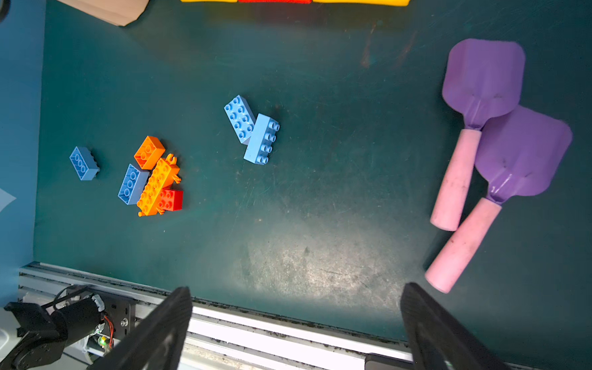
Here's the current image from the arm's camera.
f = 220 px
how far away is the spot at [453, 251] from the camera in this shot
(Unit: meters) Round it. 0.24m.
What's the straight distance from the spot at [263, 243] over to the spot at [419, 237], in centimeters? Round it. Estimated: 21cm.
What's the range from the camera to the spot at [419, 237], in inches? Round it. It's roughly 11in from the lens.
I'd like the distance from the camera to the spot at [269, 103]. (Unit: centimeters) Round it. Close to 34cm.
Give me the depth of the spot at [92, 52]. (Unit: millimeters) Approximately 467mm.
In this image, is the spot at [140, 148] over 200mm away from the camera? Yep
